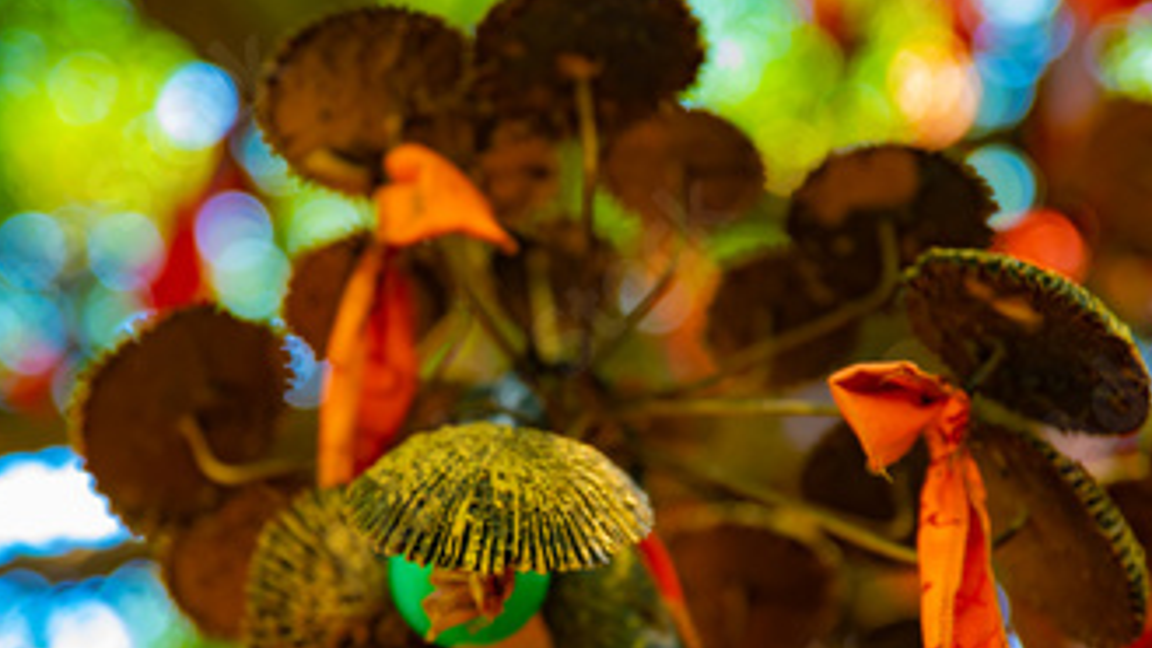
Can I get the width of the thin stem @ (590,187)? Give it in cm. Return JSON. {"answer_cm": 0.5}
